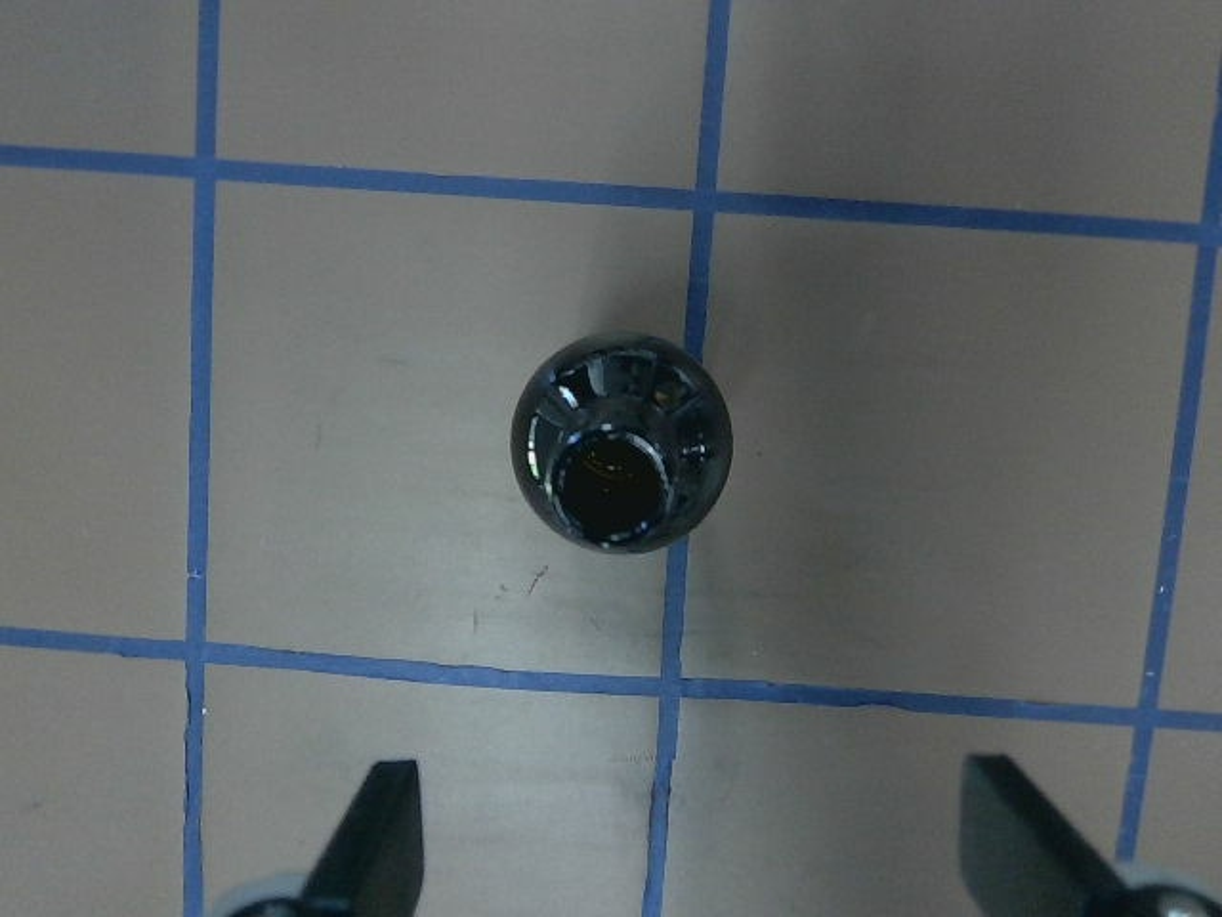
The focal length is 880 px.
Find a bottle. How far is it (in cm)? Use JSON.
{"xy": [621, 444], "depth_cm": 22.6}
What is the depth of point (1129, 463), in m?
0.427
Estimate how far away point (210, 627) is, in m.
0.444
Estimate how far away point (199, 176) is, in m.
0.417
